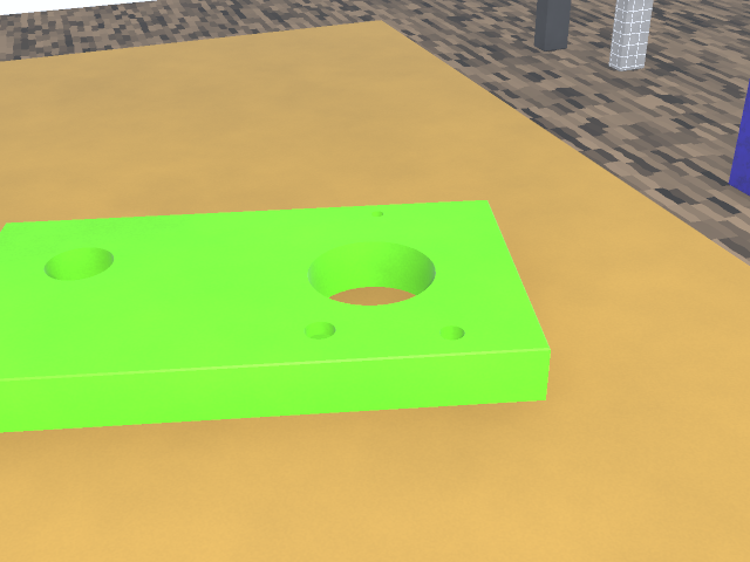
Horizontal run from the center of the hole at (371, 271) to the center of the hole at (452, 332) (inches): 1.6
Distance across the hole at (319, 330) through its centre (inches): 0.4
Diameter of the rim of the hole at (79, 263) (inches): 0.9
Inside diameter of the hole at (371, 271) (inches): 1.6
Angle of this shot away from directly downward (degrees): 59
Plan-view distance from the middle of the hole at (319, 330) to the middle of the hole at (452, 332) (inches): 1.5
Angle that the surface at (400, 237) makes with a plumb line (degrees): 90
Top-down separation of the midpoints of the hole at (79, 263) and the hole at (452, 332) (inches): 4.9
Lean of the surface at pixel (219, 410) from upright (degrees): 0
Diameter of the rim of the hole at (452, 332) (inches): 0.3
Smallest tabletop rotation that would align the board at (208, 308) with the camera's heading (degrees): 87
